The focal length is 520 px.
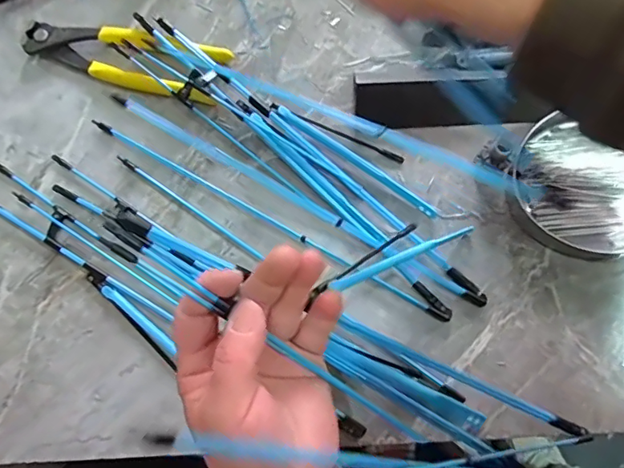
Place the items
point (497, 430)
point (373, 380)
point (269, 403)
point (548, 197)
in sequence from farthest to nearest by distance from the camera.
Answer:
point (548, 197)
point (497, 430)
point (373, 380)
point (269, 403)

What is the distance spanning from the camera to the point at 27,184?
0.398 m

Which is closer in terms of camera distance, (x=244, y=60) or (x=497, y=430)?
(x=497, y=430)

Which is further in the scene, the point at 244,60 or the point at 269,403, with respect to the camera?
the point at 244,60

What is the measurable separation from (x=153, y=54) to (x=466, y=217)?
0.270 m

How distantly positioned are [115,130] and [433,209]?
0.254m

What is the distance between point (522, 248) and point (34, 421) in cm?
36.8

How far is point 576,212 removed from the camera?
0.383 meters

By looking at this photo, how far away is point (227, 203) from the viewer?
1.297ft

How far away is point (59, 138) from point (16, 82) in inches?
2.58

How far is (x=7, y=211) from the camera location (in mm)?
393

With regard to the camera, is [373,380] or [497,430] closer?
[373,380]

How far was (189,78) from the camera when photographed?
15.46 inches

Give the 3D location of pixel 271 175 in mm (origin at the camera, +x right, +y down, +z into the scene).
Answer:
(-31, -45, 397)

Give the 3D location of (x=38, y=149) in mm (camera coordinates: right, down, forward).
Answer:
(-215, -66, 406)

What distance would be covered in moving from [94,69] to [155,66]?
55 mm

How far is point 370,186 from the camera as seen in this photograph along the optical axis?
15.42 inches

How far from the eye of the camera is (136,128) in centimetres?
40.3

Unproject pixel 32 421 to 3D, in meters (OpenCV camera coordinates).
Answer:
(-0.193, 0.129, 0.357)

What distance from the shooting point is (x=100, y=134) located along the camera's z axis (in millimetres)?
406

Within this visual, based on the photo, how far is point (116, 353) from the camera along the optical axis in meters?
0.368

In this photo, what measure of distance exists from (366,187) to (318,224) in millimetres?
47

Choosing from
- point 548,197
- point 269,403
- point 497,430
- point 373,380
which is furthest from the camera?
point 548,197
